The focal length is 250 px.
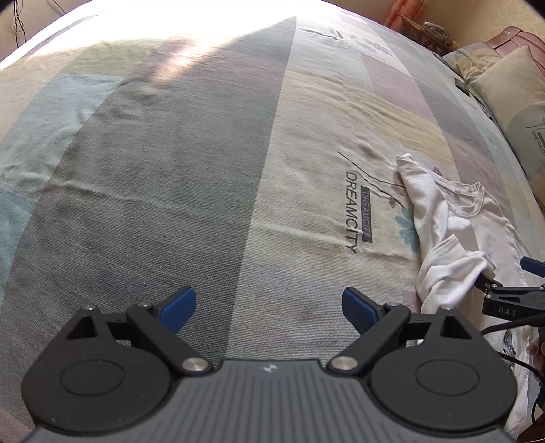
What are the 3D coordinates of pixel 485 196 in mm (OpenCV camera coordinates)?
(420, -63, 361)

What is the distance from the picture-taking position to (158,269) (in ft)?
0.634

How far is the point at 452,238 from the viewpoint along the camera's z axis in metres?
0.250

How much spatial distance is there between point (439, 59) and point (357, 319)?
1.585 m

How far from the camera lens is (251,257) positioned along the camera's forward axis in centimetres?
21.5

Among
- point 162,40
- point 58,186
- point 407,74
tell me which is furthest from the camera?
point 407,74

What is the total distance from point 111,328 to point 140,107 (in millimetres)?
286

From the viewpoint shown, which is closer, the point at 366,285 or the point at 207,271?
the point at 207,271

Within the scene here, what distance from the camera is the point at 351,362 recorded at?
61mm

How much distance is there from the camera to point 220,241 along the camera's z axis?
21.5cm

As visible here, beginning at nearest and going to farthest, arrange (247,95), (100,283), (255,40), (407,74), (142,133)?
(100,283) → (142,133) → (247,95) → (255,40) → (407,74)

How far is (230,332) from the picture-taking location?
185mm

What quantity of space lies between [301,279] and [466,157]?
47.4 centimetres

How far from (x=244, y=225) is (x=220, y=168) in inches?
2.63

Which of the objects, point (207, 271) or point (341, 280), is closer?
point (207, 271)

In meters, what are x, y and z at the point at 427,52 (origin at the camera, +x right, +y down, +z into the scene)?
(0.854, -0.961, 0.928)

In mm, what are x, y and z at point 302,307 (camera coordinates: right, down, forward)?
(28, 66, 207)

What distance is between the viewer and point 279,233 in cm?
23.1

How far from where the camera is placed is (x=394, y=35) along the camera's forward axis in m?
0.856

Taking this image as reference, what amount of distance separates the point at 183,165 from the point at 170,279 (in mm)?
116

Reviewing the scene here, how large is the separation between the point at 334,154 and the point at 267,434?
30.1 centimetres

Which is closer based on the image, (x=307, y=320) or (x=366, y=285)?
(x=307, y=320)

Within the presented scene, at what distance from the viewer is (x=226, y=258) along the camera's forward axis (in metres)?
0.210
